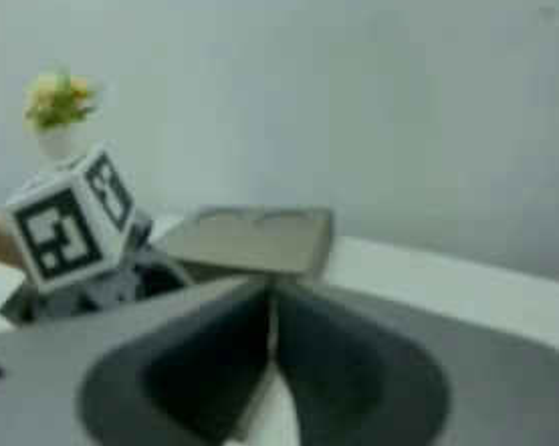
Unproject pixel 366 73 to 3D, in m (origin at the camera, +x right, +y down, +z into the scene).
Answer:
(0.138, -0.224, 0.419)

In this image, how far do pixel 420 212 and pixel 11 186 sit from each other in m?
1.741

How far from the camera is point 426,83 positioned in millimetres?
391

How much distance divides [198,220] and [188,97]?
0.265 metres

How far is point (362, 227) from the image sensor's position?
1.732 feet

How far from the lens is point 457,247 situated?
0.474 m

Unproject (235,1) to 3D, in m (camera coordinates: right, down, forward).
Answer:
(-0.082, -0.397, 0.447)

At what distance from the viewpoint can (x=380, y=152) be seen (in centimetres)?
46.3

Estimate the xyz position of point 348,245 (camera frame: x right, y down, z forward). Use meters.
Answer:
(0.106, 0.036, 0.482)

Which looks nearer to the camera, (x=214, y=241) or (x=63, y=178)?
(x=63, y=178)

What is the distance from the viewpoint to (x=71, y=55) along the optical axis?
27.19 inches

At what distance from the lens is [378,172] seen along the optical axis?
47.8cm

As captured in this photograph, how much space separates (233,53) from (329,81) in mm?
195

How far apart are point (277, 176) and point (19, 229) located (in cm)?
43.5

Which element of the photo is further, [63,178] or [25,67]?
[25,67]

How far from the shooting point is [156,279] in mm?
283

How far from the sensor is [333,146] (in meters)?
0.490

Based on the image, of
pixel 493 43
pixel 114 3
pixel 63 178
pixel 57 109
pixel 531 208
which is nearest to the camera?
pixel 63 178

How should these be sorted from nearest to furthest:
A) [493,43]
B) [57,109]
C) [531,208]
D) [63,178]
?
[63,178] < [493,43] < [531,208] < [57,109]

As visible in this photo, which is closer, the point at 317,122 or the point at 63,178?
the point at 63,178

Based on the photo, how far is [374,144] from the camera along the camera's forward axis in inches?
18.16

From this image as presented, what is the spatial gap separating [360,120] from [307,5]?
21.1 centimetres

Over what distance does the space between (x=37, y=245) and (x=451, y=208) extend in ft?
1.678
